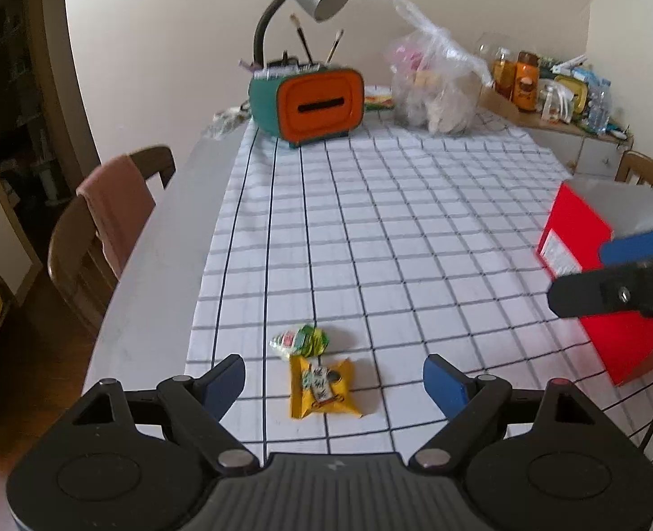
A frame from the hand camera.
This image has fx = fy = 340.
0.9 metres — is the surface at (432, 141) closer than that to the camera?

Yes

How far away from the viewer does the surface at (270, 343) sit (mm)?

Approximately 296 millimetres.

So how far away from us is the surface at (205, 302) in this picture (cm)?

It's about 33.7 centimetres away.

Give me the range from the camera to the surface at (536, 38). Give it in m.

The camera is 0.830 metres from the surface at (536, 38).

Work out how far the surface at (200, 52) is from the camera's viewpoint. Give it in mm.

812 millimetres, roughly.

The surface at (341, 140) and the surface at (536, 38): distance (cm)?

Somewhere around 95.4 centimetres.

